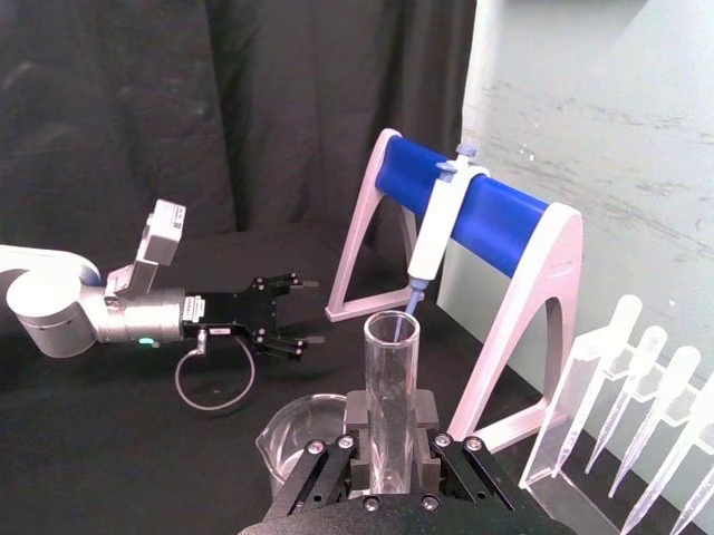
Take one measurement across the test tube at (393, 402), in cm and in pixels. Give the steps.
Physical span ~ 1.5 cm
Opposite edges: (366, 402), (414, 402)
Apparent span = 414 - 366 = 48 px
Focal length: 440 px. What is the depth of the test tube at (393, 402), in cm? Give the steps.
Depth = focal length * physical span / apparent span = 440 * 1.5 / 48 = 13.8 cm
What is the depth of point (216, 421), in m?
0.48
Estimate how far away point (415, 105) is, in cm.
87.5
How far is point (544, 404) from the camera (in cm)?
50.2
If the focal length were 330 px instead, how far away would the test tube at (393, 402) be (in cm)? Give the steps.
Depth = focal length * physical span / apparent span = 330 * 1.5 / 48 = 10.3 cm
